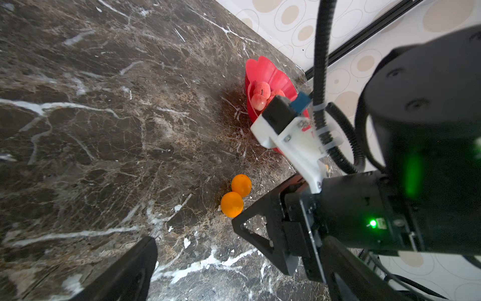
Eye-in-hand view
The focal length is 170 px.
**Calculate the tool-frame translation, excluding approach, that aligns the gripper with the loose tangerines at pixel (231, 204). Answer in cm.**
0.9 left, then 7.8 down

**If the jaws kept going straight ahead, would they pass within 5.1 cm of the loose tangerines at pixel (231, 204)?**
nope

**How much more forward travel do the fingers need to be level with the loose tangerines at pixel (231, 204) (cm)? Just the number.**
11.3

